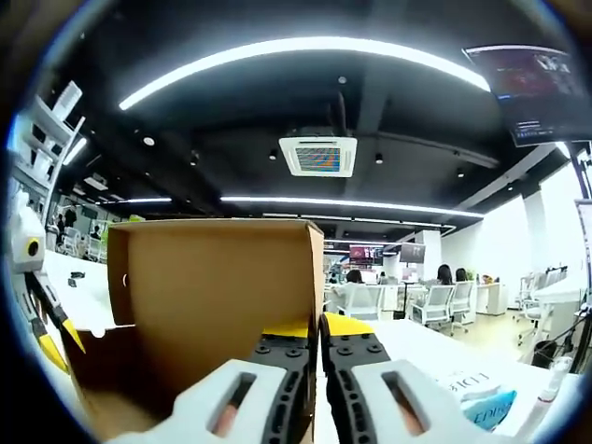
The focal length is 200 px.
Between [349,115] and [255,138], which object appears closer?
[349,115]

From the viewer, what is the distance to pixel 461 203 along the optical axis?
3539 millimetres

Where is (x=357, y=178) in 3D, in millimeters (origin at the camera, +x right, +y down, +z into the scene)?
(1130, -815, 3484)

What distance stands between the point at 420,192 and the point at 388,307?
286.7 centimetres

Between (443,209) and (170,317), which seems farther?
(443,209)

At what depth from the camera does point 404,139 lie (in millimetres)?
2352

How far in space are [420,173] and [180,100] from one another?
13.327 feet

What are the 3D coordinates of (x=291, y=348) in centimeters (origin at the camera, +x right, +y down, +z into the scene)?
(-0.3, 5.3, 7.1)

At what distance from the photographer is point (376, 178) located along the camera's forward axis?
11.179 feet

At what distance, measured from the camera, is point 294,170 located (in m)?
2.916

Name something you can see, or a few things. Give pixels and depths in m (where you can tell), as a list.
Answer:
- lid [220,287]: 0.132 m
- blue-and-white packet [488,406]
- hanging screen [533,82]

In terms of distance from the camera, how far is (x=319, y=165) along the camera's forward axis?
2.716 meters

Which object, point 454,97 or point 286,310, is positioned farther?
point 454,97

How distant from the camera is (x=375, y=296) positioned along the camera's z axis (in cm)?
231.6

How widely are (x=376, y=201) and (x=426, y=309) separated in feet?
8.932

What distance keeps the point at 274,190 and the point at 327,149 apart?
199.9cm

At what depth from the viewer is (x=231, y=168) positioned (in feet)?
11.219

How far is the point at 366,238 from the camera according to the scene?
544.8 centimetres
